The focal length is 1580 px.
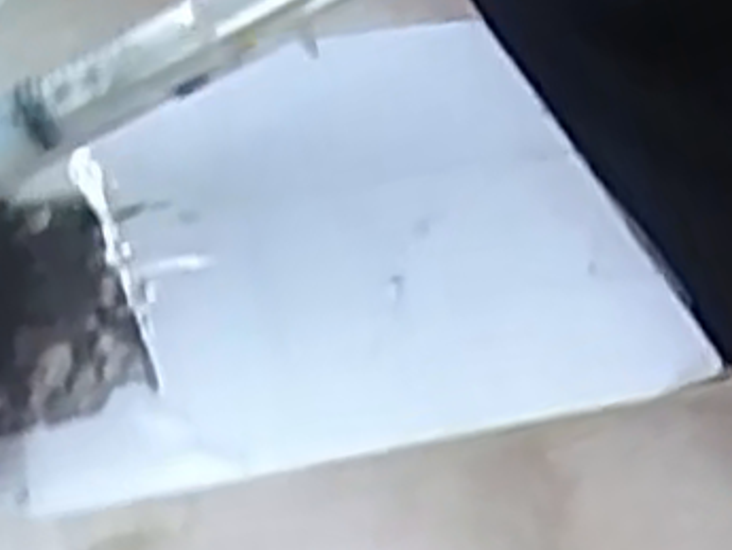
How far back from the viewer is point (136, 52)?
0.354m

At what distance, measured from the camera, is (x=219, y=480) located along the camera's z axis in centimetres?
34.4

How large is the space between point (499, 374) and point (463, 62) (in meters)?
0.133

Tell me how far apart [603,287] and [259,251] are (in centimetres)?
8.7

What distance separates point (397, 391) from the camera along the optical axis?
36.0cm

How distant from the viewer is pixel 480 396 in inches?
14.01

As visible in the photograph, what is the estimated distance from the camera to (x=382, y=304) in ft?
1.262

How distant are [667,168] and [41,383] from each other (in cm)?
45.5

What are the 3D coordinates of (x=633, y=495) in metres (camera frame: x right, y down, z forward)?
(0.055, 0.046, 0.328)

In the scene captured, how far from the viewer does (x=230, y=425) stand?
356 millimetres

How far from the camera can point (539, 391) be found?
35.6 cm

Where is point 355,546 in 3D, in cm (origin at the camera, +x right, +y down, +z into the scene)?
(-0.2, 5.5, 32.5)

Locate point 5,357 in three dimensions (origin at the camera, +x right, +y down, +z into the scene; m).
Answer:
(-0.086, 0.020, 0.380)

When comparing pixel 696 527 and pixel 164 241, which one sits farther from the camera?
pixel 164 241

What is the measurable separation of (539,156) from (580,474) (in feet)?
0.379

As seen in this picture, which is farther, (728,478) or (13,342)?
(13,342)

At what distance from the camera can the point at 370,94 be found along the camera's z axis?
0.449 meters

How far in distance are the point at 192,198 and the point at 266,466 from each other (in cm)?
10.2

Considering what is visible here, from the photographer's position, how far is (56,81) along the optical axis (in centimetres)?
35.3

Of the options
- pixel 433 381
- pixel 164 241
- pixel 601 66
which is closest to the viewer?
pixel 433 381

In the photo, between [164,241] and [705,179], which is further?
[705,179]

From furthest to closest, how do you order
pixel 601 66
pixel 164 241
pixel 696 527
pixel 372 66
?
pixel 601 66 → pixel 372 66 → pixel 164 241 → pixel 696 527

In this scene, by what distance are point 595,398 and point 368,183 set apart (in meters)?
0.096
